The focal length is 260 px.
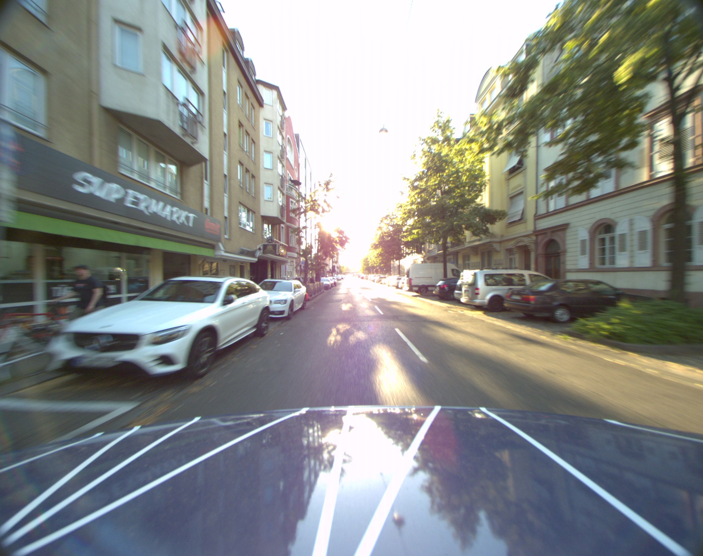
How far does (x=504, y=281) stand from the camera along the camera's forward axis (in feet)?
35.9

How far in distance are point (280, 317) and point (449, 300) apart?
35.9ft

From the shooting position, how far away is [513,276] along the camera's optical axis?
11.0m

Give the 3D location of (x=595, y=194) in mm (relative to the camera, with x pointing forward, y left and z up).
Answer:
(12772, -12164, 4165)

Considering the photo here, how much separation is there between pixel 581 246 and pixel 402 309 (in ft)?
33.2

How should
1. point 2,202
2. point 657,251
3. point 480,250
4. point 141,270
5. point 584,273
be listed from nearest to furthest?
point 2,202 < point 141,270 < point 657,251 < point 584,273 < point 480,250

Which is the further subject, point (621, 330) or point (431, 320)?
point (431, 320)

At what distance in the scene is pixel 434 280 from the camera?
69.8 ft

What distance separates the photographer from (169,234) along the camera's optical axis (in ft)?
29.2

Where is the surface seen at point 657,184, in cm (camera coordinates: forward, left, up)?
(1014, -1214, 369)

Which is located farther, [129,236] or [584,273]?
[584,273]

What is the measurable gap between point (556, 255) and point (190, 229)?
19.4 metres

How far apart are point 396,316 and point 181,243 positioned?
884 centimetres

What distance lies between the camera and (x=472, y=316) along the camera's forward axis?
35.1ft

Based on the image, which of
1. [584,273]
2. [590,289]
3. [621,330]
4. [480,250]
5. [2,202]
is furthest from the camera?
[480,250]

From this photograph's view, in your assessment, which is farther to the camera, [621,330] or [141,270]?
[141,270]

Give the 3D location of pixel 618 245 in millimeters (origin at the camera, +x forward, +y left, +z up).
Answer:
(11634, -12151, 1460)

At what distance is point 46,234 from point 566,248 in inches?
815

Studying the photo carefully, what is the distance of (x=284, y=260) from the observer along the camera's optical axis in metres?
24.4

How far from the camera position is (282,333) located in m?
7.88

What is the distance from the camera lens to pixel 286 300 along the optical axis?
31.1 ft

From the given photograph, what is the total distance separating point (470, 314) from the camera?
1126 centimetres

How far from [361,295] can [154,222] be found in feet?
50.5
